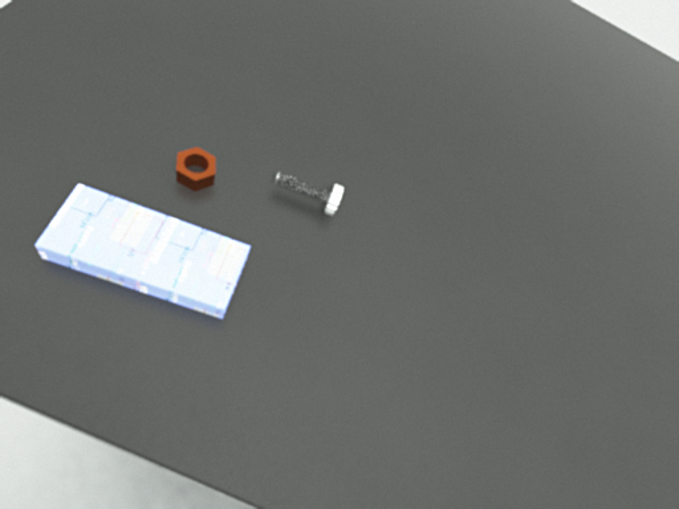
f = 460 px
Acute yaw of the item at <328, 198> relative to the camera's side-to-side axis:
14 deg
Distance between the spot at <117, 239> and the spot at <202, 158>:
10.9 centimeters
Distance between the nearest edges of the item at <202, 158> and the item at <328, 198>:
5.3 centimeters
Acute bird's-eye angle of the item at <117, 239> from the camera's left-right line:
13 deg
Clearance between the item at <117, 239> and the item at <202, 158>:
4.4 centimeters
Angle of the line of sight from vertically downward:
33 deg
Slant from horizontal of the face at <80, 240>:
0 deg
